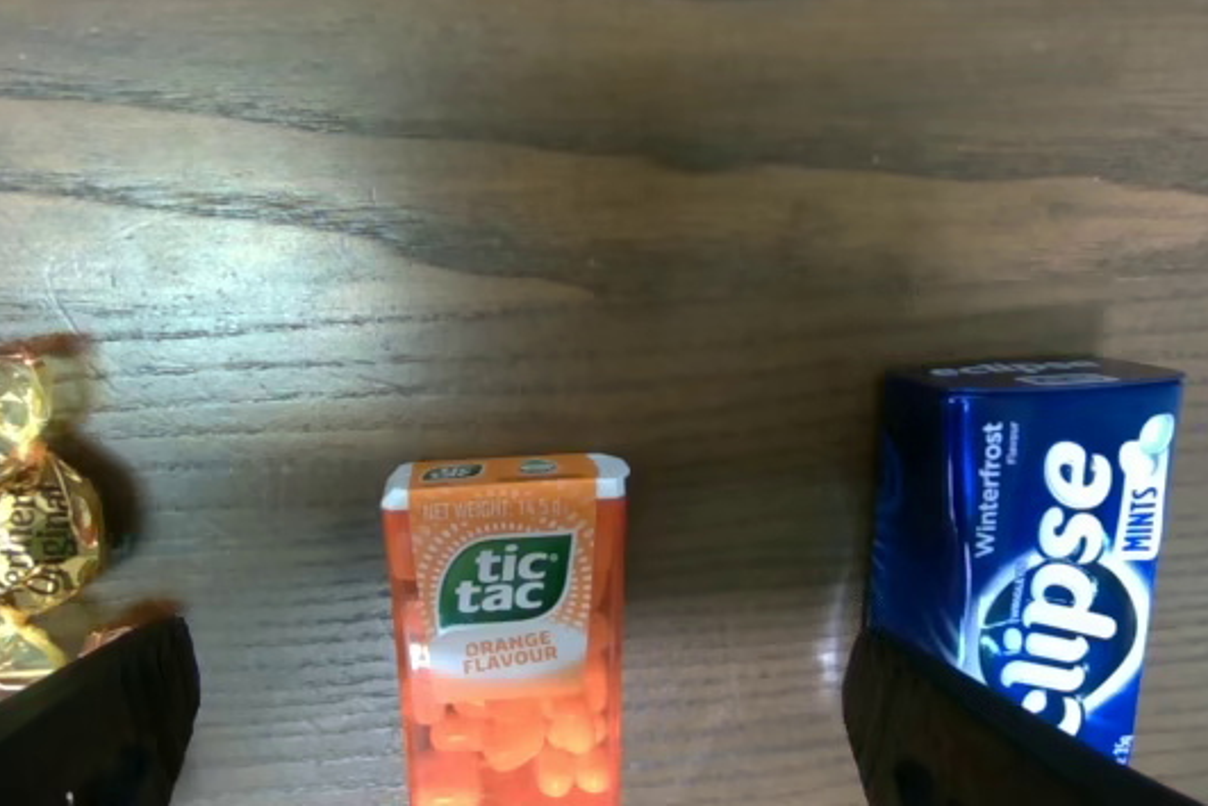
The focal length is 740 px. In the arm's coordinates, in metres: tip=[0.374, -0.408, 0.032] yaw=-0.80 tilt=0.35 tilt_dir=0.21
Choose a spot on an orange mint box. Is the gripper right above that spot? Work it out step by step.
Orange mint box: pixel (508, 645)
Spot straight below the gripper: (492, 610)
Error right in the image ≈ 0.003 m
Error up in the image ≈ -0.006 m
Image right, in the arm's axes = (cos(yaw), sin(yaw)) = (cos(-0.80), sin(-0.80)) = (0.697, -0.717)
Image up, in the arm's axes = (-sin(yaw), cos(yaw)) = (0.717, 0.697)
Move = error right × image right + error up × image up = 0.003 × (0.697, -0.717) + (-0.006) × (0.717, 0.697) = (-0.002, -0.006) m
Goal = tip + move = (0.374, -0.408) + (-0.002, -0.006) = (0.372, -0.414) m
Length of the move = √((-0.002)² + (-0.006)²) = 0.006 m
Lined up (within 0.02 m)? 0.006 < 0.02, so yes
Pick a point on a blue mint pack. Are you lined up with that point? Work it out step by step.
Blue mint pack: pixel (1036, 545)
Spot straight below the gripper: (492, 610)
Error right in the image ≈ 0.084 m
Error up in the image ≈ 0.010 m
Image right, in the arm's axes = (cos(yaw), sin(yaw)) = (cos(-0.80), sin(-0.80)) = (0.697, -0.717)
Image up, in the arm's axes = (-sin(yaw), cos(yaw)) = (0.717, 0.697)
Move = error right × image right + error up × image up = 0.084 × (0.697, -0.717) + 0.010 × (0.717, 0.697) = (0.066, -0.053) m
Goal = tip + move = (0.374, -0.408) + (0.066, -0.053) = (0.440, -0.461) m
Length of the move = √(0.066² + (-0.053)²) = 0.085 m
Lined up (within 0.02 m)? 0.085 ≥ 0.02, so no
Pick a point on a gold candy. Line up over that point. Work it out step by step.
Gold candy: pixel (21, 533)
Spot straight below the gripper: (492, 610)
Error right in the image ≈ -0.072 m
Error up in the image ≈ 0.012 m
Image right, in the arm's axes = (cos(yaw), sin(yaw)) = (cos(-0.80), sin(-0.80)) = (0.697, -0.717)
Image up, in the arm's axes = (-sin(yaw), cos(yaw)) = (0.717, 0.697)
Move = error right × image right + error up × image up = -0.072 × (0.697, -0.717) + 0.012 × (0.717, 0.697) = (-0.042, 0.060) m
Goal = tip + move = (0.374, -0.408) + (-0.042, 0.060) = (0.332, -0.348) m
Length of the move = √((-0.042)² + 0.060²) = 0.073 m
Lined up already (within 0.02 m)? 0.073 ≥ 0.02, so no
